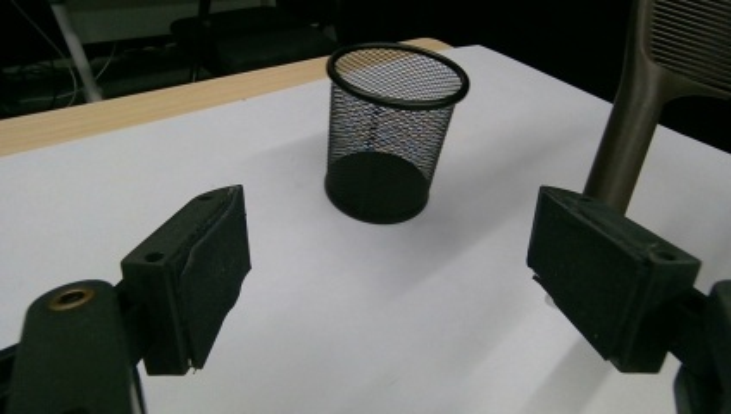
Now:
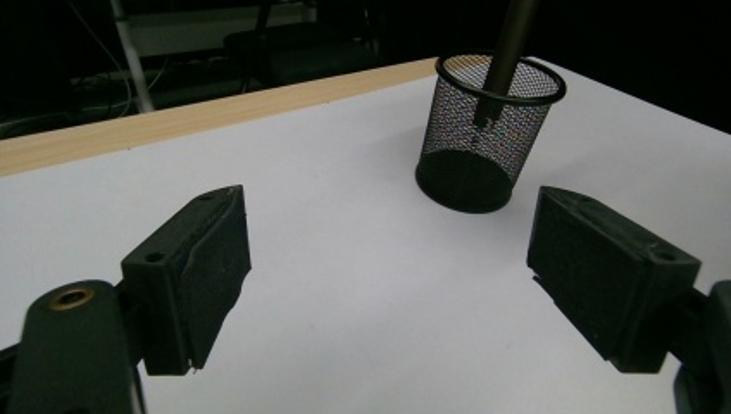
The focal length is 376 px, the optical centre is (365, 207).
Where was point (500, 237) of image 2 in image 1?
[413, 250]
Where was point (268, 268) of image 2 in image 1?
hidden
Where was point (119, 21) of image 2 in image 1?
[55, 4]
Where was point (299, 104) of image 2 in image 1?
[219, 100]
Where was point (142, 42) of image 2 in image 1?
[86, 27]
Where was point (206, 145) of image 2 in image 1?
[94, 153]
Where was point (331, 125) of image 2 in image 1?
[246, 125]
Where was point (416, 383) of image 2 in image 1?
out of view
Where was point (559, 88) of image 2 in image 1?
[461, 86]
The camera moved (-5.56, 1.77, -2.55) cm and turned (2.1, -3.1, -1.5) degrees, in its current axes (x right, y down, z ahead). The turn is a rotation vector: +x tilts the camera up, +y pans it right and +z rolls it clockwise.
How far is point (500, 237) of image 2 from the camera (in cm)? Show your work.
Same point in image 1: (413, 250)
Lens distortion: small
Corrected for the turn = (413, 250) rotated by (-2.1, 3.1, 1.5) degrees = (433, 266)
Shift in x = 433 - 500 = -67 px
Pixels from centre = 433 - 365 = 68 px
Depth = (focal length * move right - pixels from centre * move ahead) / shift = (376 * (-5.56) - 68 * (-2.55)) / (-67) = (-2090.56 - (-173.4)) / (-67) = -1917.16 / (-67) = 28.6 cm
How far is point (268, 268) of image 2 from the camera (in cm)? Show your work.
Same point in image 1: hidden, so can't triangulate
Depth by eye: about 23.6 cm
